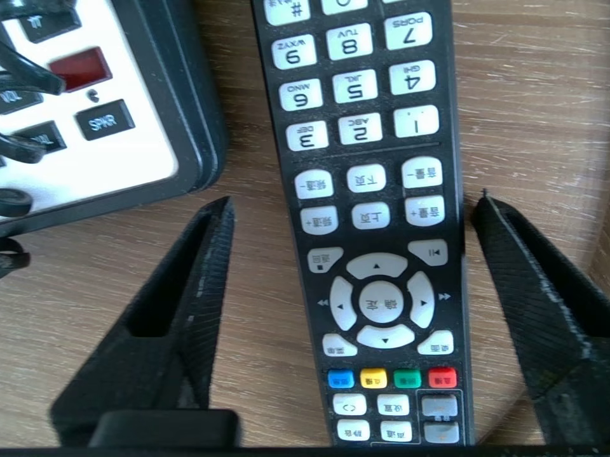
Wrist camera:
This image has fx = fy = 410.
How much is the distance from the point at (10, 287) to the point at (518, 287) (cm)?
21.0 cm
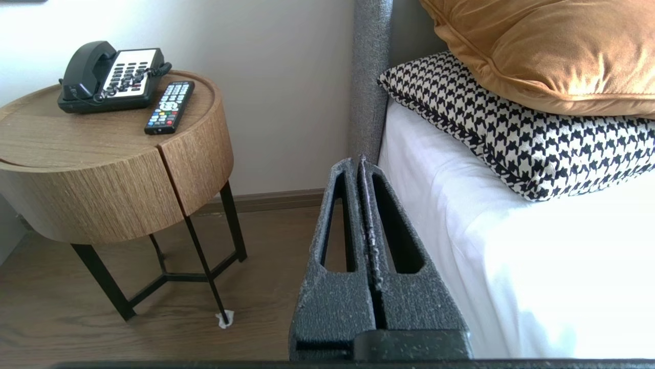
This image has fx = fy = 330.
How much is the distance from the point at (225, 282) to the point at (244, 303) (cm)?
10.2 cm
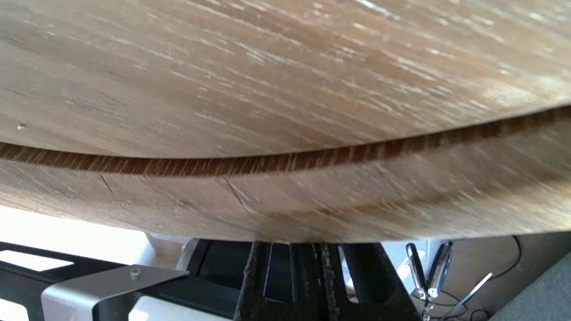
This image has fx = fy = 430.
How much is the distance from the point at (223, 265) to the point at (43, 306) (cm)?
17.8 cm
